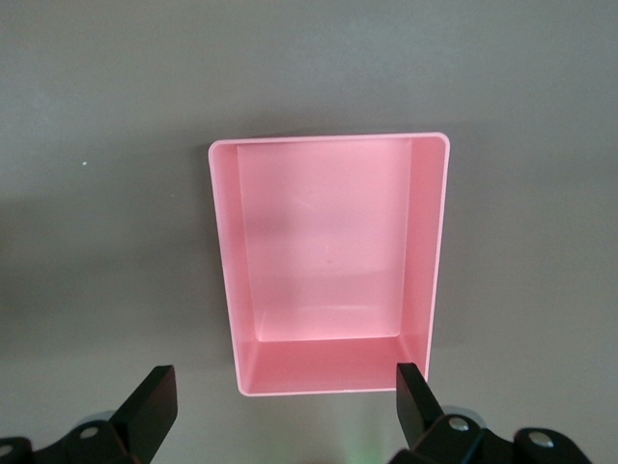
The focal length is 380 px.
I'd like the distance from the camera to point 367,80. No need to be exact.
Approximately 436mm.
Please give distance of point 209,72 from point 182,77. No need to be exact.
About 31mm apart.
What depth would a depth sensor at the camera report for point 20,103? No need to be exact.
Somewhere near 438mm.
